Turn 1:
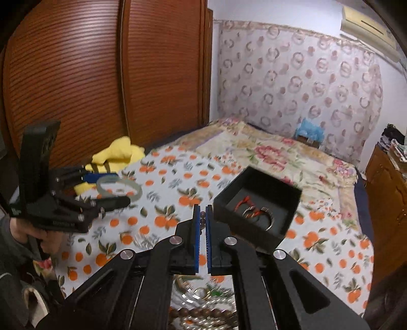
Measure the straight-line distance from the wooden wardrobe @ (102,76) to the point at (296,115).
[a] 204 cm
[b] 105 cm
[a]
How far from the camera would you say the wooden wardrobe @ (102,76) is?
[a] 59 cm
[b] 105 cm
[a]
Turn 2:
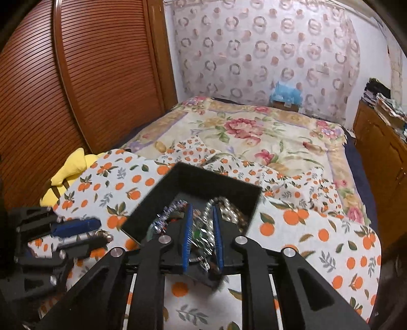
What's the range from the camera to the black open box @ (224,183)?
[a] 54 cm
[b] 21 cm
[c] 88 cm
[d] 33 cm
[b]
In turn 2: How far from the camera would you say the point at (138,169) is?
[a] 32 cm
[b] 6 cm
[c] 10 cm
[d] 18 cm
[a]
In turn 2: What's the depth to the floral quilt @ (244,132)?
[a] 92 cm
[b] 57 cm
[a]
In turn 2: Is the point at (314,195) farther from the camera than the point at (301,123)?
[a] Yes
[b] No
[b]
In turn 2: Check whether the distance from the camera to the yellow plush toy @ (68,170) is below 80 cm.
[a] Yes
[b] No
[a]
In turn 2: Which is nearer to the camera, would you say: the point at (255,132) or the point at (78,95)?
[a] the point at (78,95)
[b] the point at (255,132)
[a]
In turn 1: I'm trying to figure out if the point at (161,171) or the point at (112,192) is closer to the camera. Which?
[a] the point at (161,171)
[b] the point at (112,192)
[b]
